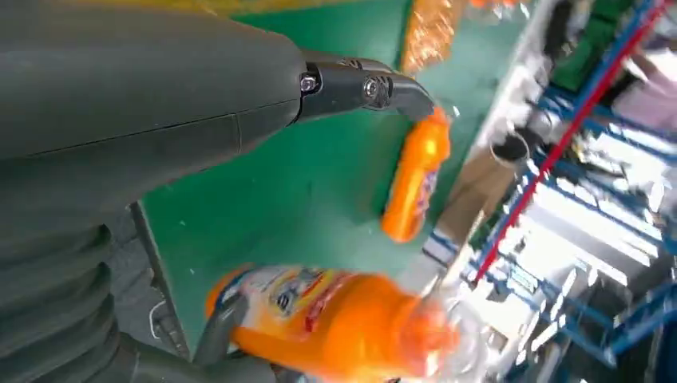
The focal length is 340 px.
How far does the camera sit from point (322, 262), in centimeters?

61.9 cm

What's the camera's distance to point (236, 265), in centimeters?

41.9 cm

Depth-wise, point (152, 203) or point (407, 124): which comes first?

point (152, 203)

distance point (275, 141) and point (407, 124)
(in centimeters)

27.7 cm

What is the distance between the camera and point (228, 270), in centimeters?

41.3 cm

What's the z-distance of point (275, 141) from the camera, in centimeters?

35.3 cm

